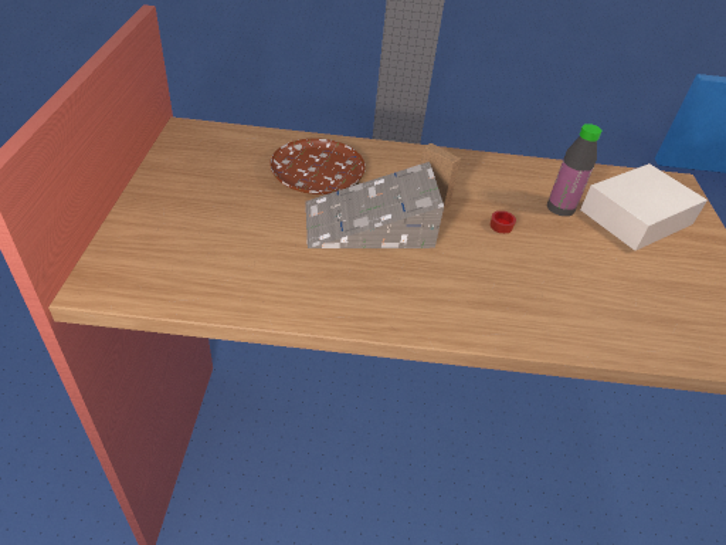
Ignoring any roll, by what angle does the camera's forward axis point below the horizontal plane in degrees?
43
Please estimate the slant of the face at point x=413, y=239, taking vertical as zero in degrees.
0
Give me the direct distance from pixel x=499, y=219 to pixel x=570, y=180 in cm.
13
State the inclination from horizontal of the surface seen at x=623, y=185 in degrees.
0
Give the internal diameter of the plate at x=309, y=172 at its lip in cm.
16
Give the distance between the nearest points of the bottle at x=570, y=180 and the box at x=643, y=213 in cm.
1
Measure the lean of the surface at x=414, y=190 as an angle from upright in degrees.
68
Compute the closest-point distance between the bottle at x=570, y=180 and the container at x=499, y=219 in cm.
9
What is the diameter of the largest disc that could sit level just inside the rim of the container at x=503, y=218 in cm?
3
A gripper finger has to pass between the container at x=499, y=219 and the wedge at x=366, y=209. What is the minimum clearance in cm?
10
